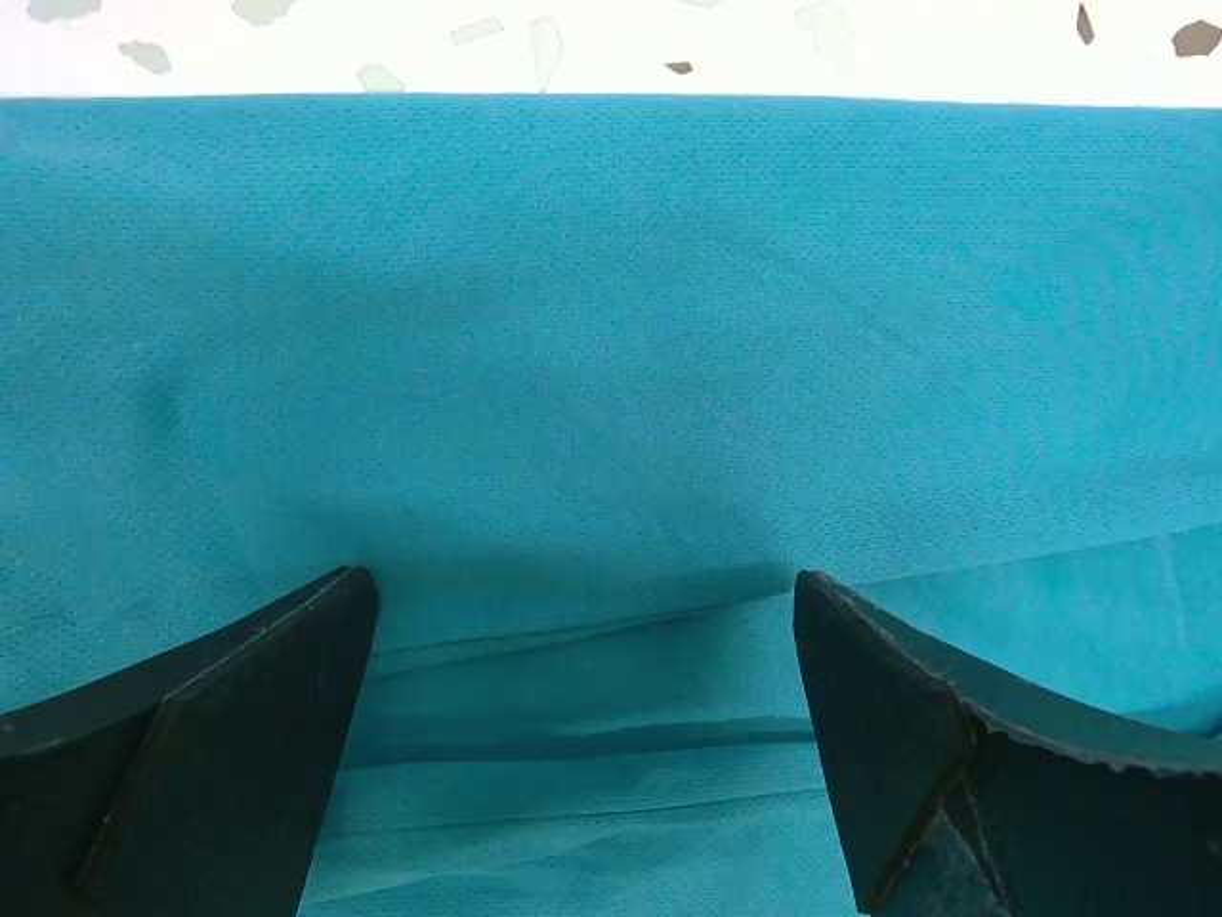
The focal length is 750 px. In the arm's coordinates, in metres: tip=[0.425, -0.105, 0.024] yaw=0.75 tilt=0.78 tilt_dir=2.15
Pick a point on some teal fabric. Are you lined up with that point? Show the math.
Teal fabric: pixel (587, 367)
Going straight down, the gripper lands at: (577, 578)
Offset right in the picture ≈ 0.001 m
Offset up in the picture ≈ 0.044 m
Picture right, in the arm's axes = (cos(yaw), sin(yaw)) = (cos(0.75), sin(0.75)) = (0.732, 0.682)
Picture up, in the arm's axes = (-sin(yaw), cos(yaw)) = (-0.682, 0.732)
Move = offset right * picture right + offset up * picture up = 0.001 * (0.732, 0.682) + 0.044 * (-0.682, 0.732) = (-0.029, 0.033) m
New position = tip + move = (0.425, -0.105) + (-0.029, 0.033) = (0.396, -0.072) m
Distance to move = sqrt((-0.029)^2 + 0.033^2) = 0.044 m
Lined up (within 0.02 m)? 0.044 >= 0.02, so no
